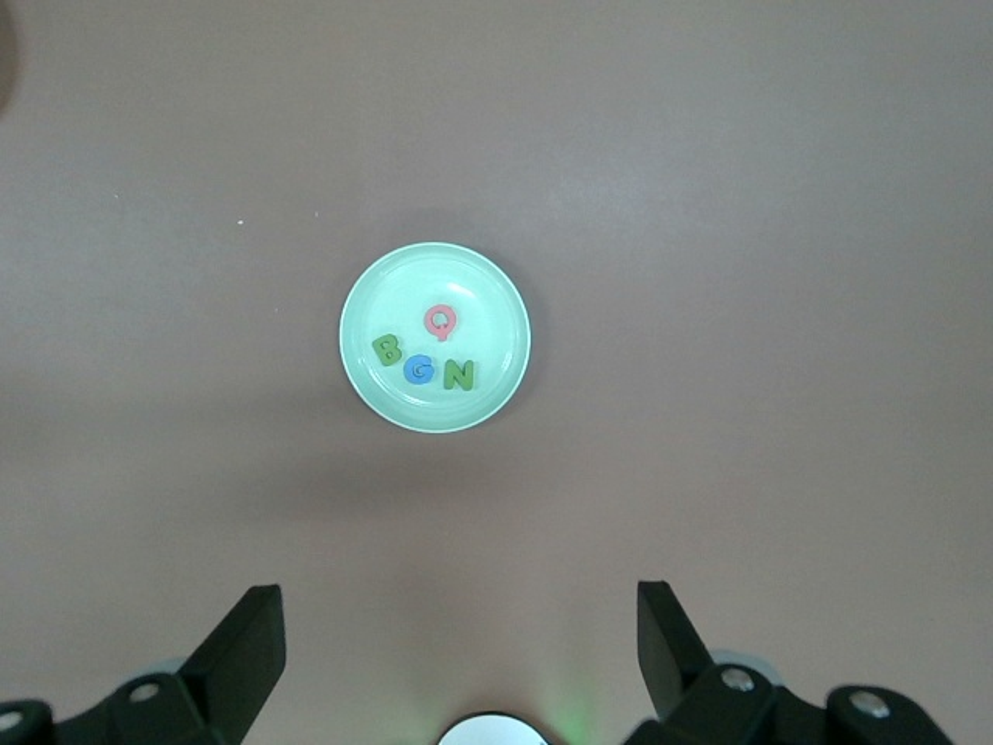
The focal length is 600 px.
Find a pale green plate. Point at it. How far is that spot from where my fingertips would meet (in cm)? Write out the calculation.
Where the fingertips would meet: pixel (460, 593), depth ≈ 16.4 cm
Pale green plate: pixel (363, 295), depth ≈ 62.6 cm
Ahead = object depth − fingertip depth = 62.6 − 16.4 = 46.2 cm
Right of the fingertips ≈ -13.1 cm
Down from the fingertips ≈ -14.2 cm
Total distance = √(ahead² + right² + down²) = √(46.2² + (-13.1)² + (-14.2)²) = 50.1 cm
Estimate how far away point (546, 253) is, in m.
0.631
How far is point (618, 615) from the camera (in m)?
0.695
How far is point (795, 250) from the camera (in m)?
0.626
